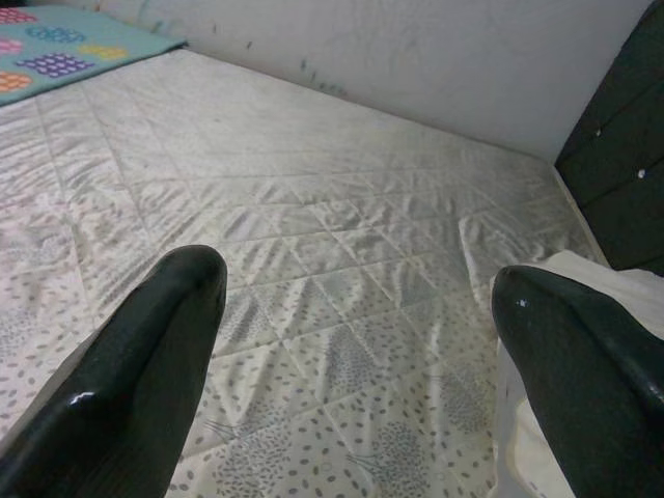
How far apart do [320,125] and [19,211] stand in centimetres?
70.1

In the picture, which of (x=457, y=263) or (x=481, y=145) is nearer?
(x=457, y=263)

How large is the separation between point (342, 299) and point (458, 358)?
17.8 cm

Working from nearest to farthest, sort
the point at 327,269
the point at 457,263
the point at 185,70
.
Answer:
the point at 327,269, the point at 457,263, the point at 185,70

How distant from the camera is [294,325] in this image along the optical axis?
1.819 feet

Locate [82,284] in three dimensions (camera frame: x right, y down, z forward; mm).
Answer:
(-314, 44, 523)

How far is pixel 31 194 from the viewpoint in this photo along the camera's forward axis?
0.63 metres

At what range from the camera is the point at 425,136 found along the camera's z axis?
1.22 meters

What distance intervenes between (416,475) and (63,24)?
1.46 metres

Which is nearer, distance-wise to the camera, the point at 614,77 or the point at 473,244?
the point at 473,244

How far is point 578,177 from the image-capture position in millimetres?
1100

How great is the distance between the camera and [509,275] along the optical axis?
96 millimetres

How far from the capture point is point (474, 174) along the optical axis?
1.08 meters

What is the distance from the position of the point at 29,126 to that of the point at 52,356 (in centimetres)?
55.3

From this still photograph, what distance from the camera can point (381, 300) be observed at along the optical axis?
24.93 inches

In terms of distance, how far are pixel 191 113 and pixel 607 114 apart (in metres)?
1.02

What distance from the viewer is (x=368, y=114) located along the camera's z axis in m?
1.25

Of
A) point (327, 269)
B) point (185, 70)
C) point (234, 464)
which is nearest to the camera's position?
point (234, 464)

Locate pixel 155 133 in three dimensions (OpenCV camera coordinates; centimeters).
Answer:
(-37.1, -23.8, 86.7)

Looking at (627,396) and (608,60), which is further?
(608,60)

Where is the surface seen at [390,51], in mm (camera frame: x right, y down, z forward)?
(159, -580, 1238)

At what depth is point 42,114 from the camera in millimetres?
826

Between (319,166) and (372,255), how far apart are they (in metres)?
0.30
